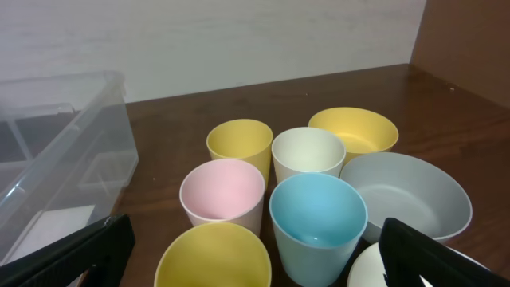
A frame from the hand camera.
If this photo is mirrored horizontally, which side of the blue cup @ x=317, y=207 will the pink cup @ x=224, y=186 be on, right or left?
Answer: Right.
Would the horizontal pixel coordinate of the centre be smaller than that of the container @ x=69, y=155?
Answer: No.
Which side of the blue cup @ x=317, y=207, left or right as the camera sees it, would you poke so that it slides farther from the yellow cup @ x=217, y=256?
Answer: Left.
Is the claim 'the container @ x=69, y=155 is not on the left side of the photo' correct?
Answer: No.
